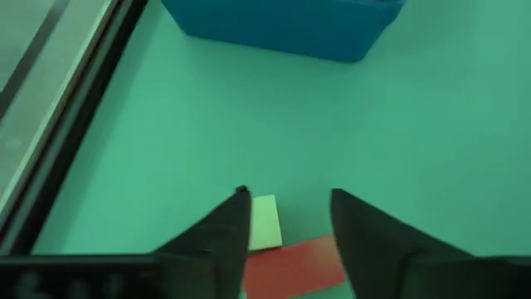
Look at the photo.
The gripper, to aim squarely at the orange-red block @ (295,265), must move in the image down.
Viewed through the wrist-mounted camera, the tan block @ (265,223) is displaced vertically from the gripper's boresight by 36 millimeters down.
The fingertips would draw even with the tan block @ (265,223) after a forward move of 34 millimeters.
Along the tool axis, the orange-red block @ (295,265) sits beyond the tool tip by 34 millimeters.
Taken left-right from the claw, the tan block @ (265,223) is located 12 millimeters to the left.
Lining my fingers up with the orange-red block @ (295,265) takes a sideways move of 7 millimeters to the right.
